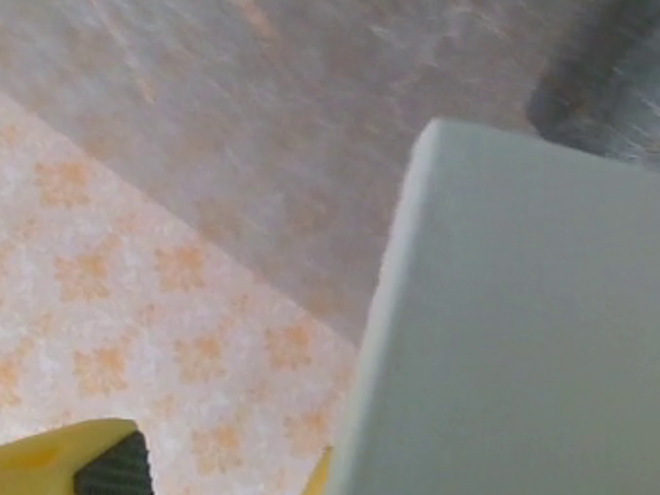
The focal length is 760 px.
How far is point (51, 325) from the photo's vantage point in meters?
0.785

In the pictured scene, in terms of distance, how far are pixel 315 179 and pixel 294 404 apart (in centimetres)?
55.6

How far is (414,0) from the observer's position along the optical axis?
0.151m

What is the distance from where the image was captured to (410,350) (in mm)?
72

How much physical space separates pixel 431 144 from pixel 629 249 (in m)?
0.022

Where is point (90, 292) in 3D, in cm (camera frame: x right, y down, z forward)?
(-23.4, 4.2, 79.4)

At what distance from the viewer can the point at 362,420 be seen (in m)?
0.073

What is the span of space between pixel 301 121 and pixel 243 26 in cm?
5.0

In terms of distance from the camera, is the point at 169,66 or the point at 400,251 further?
the point at 169,66

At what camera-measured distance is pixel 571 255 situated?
2.79 inches

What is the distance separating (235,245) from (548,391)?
599 mm

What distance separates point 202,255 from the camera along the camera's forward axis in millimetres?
822

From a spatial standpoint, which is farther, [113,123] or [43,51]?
[113,123]

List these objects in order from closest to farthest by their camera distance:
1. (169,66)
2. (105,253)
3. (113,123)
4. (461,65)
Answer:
(461,65) < (169,66) < (113,123) < (105,253)

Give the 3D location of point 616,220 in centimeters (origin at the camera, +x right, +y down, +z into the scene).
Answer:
(2.7, -0.2, 7.0)

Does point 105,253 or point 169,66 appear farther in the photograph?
point 105,253

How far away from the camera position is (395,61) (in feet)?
0.595

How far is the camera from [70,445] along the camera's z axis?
87mm

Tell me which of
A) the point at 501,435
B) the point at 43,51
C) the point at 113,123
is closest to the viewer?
the point at 501,435

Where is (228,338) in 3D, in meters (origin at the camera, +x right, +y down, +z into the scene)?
(-0.104, 0.093, 0.826)

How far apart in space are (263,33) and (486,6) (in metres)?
0.095

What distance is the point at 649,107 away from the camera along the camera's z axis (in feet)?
0.435
